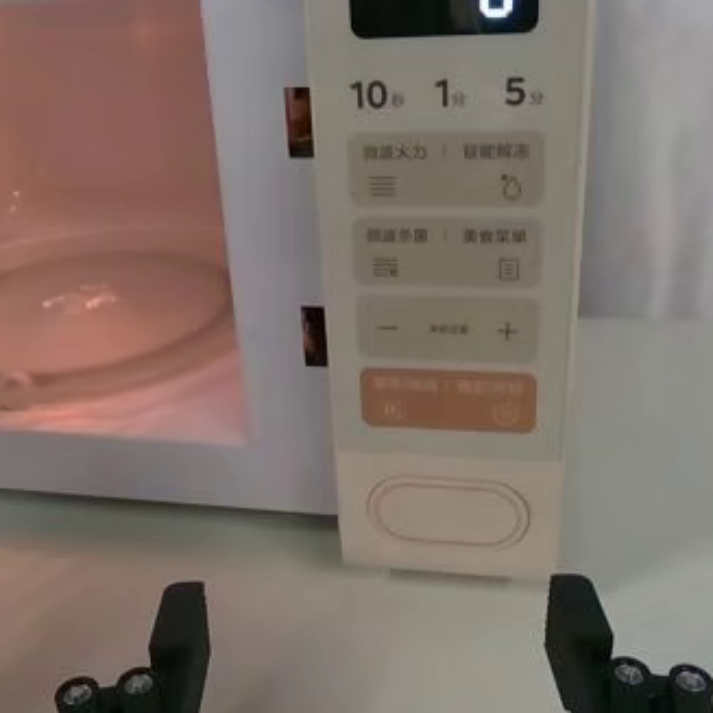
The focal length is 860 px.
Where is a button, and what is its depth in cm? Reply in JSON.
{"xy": [441, 511], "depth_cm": 30.9}
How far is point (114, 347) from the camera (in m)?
0.424
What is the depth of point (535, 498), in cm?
29.9
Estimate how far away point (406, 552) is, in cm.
32.0
